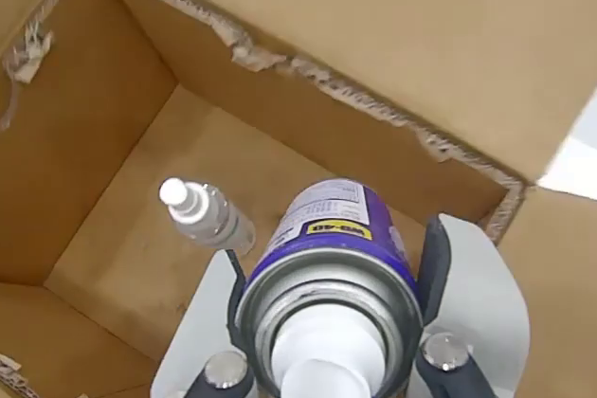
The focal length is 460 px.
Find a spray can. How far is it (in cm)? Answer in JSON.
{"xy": [330, 315], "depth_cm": 8.5}
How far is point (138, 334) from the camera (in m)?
0.378
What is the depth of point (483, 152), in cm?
23.8
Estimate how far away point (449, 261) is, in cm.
10.3
